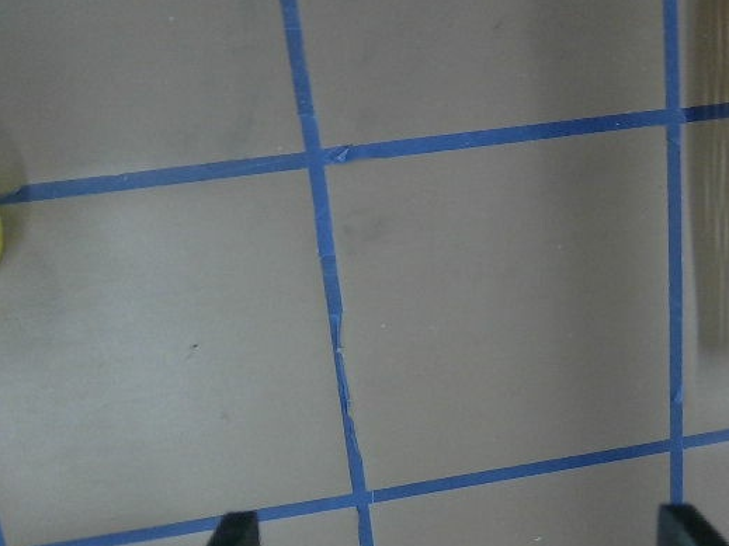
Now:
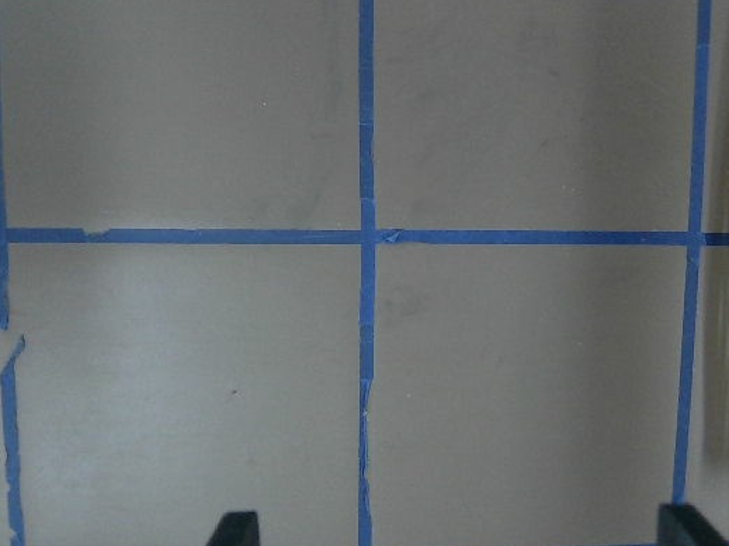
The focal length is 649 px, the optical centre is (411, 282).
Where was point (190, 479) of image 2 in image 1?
[163, 442]
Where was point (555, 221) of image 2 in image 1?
[519, 114]
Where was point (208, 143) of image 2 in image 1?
[116, 73]
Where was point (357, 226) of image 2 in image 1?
[300, 148]
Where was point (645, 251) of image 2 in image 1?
[621, 137]
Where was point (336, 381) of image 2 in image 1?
[303, 320]
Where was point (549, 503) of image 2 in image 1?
[544, 415]
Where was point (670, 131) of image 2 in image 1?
out of view
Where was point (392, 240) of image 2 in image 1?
[342, 159]
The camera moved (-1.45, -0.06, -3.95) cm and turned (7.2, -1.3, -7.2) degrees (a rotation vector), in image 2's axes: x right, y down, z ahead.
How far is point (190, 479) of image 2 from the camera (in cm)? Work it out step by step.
Same point in image 1: (163, 442)
Lens distortion: small
With the camera's turn undone = (163, 442) rotated by (-7.2, 1.3, 7.2) degrees = (147, 497)
Parallax in x = 147 − 190 = -43 px
Pixels from centre = 147 − 411 = -264 px
Depth = (focal length × move right − pixels from centre × move ahead) ÷ parallax = (649 × (-1.45) − (-264) × (-3.95)) ÷ (-43) = (-941.05 − 1042.8) ÷ (-43) = -1983.85 ÷ (-43) = 46.1 cm
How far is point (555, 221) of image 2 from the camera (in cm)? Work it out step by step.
Same point in image 1: (519, 114)
Lens distortion: small
With the camera's turn undone = (519, 114) rotated by (-7.2, 1.3, 7.2) degrees = (546, 213)
Parallax in x = 546 − 555 = -9 px, too small to triangulate
Depth ≈ 46.7 cm
